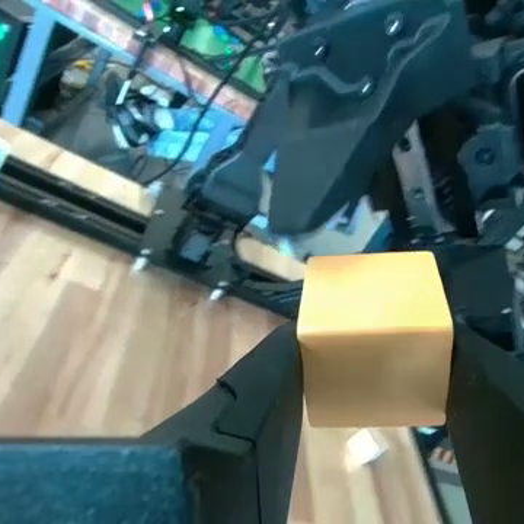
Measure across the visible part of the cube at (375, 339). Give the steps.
Real size ≈ 4.1 cm
Edges: (371, 253), (379, 426)
Size in the image = √((379 - 371)² + (426 - 253)²) = 173 px
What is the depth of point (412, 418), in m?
0.106
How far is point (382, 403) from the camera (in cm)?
10.4
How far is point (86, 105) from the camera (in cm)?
243.4
